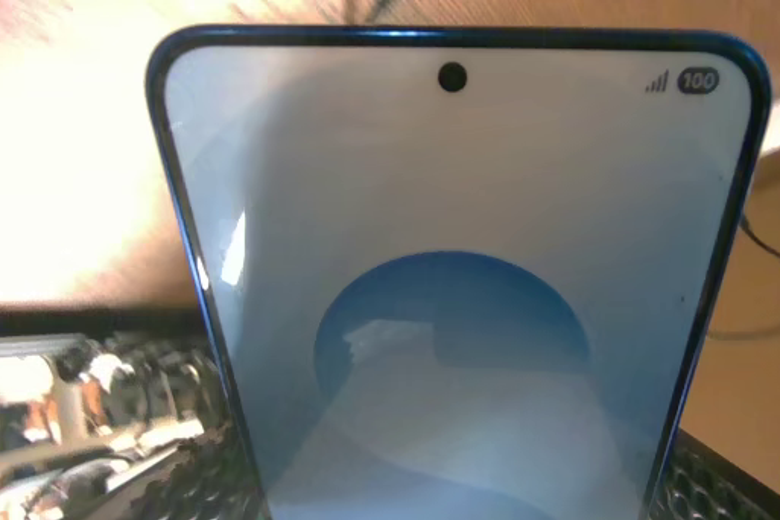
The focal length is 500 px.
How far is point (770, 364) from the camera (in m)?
0.739
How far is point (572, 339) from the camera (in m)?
0.073
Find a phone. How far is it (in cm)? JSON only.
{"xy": [459, 189], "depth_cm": 6.3}
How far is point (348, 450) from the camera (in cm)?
8.2
